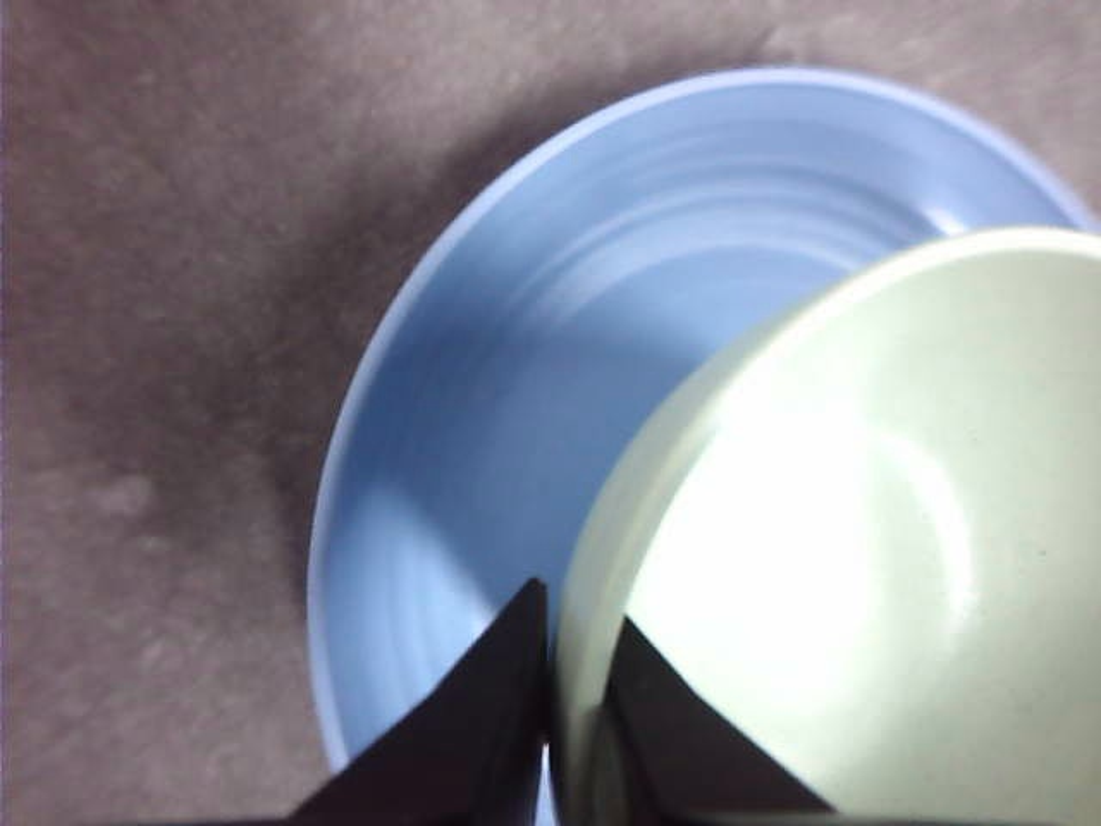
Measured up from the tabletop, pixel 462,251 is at 0.023 m.
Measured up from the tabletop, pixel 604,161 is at 0.020 m.
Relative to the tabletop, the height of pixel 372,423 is 0.020 m.
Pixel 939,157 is 0.022 m above the tabletop.
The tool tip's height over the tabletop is 0.050 m.
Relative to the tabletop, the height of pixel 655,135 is 0.021 m.
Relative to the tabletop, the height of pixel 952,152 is 0.023 m.
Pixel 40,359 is 0.000 m above the tabletop.
